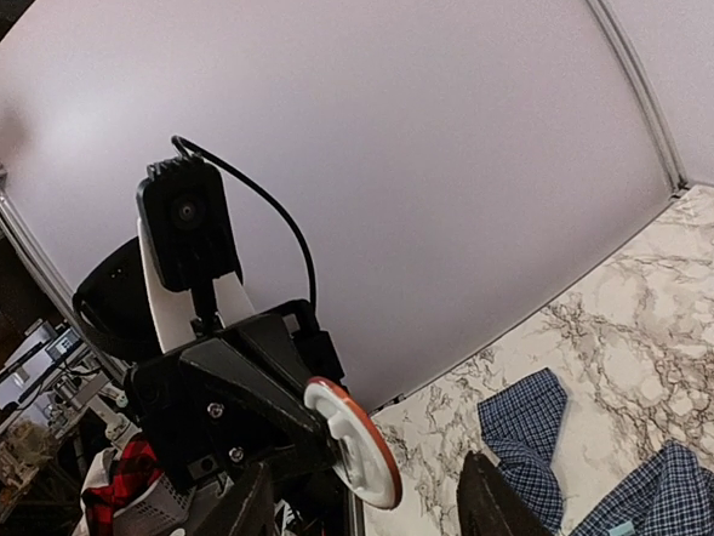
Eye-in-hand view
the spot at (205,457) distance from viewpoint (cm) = 16.8
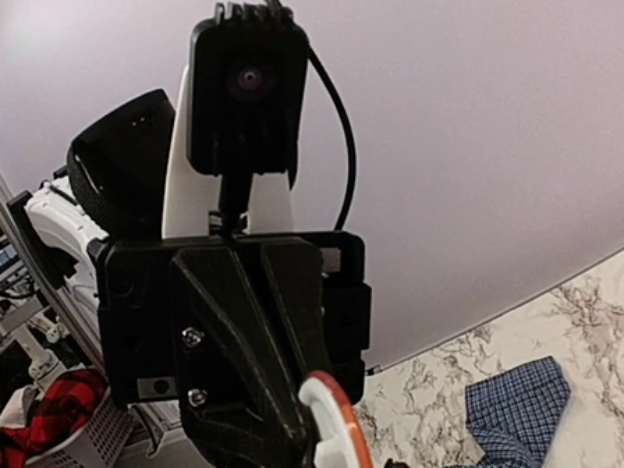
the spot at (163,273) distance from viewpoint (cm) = 15.0
